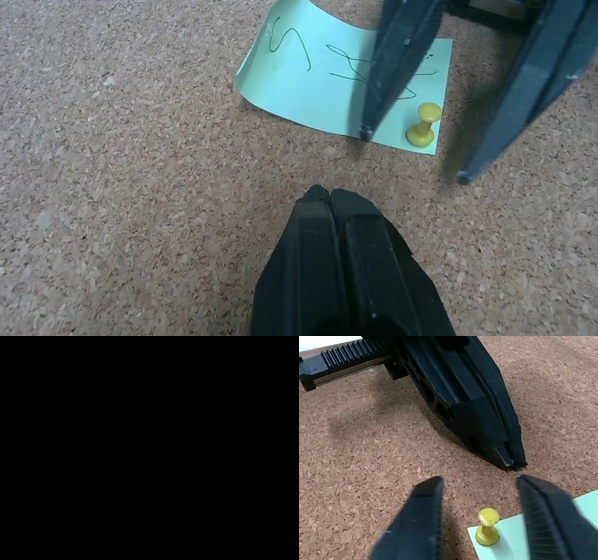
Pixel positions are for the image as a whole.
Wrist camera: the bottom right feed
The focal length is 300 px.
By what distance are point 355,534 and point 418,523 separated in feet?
0.146

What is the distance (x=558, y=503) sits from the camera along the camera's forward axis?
75 mm

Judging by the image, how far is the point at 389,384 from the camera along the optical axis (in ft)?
0.615

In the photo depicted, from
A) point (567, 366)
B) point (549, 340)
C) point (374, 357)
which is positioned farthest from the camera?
point (549, 340)

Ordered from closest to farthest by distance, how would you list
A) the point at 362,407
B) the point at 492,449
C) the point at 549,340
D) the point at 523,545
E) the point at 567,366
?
the point at 523,545 < the point at 492,449 < the point at 362,407 < the point at 567,366 < the point at 549,340

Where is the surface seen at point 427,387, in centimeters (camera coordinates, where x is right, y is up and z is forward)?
(-0.9, 2.7, 13.2)

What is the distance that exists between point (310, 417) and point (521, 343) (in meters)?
0.158

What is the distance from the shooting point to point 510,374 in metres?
0.188

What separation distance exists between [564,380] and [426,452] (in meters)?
0.101

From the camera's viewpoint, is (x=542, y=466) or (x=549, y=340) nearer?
(x=542, y=466)

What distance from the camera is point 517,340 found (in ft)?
0.747

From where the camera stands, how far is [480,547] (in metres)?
0.099

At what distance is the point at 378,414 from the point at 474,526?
3.45 inches

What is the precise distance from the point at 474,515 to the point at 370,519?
3.9 centimetres

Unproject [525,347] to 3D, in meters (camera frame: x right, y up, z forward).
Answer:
(0.057, 0.075, 0.218)

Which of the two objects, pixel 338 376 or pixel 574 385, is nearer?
pixel 338 376

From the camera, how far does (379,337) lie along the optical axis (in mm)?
147

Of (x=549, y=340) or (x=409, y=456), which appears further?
(x=549, y=340)

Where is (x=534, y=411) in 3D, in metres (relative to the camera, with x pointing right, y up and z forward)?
(0.046, 0.019, 0.156)

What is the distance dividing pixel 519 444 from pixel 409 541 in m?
0.073

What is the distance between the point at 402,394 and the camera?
0.177 metres

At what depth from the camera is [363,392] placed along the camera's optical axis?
0.595ft

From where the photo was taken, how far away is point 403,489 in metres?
0.121
